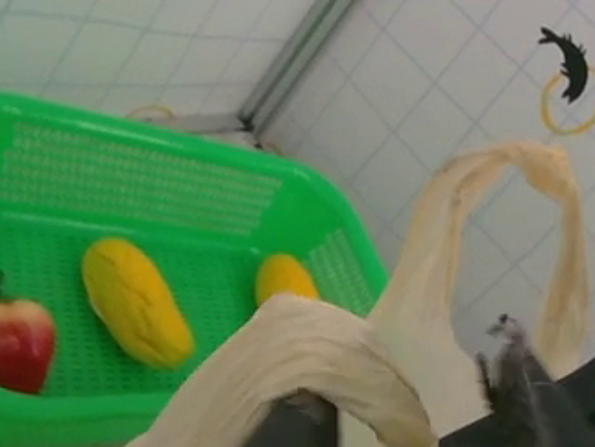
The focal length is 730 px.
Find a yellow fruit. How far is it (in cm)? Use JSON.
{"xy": [132, 298], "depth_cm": 53.2}
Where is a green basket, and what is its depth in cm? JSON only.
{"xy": [24, 178], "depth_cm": 56.0}
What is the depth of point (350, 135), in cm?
90.6
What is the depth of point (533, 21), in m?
0.784
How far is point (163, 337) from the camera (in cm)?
51.8
